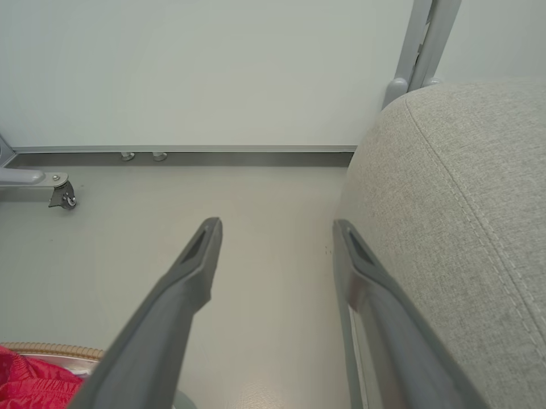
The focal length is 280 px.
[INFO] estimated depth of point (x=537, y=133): 207 mm
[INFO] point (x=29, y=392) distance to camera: 262 mm
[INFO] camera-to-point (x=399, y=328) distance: 64 mm
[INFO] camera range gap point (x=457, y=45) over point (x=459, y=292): 329 mm
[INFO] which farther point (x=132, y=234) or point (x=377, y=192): point (x=132, y=234)
